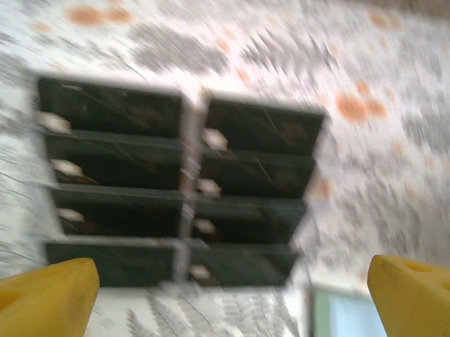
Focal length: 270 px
- true width of the card holder at pixel (89,105): 1.2 in
- longest extent of the card holder at pixel (89,105): 3.2 in
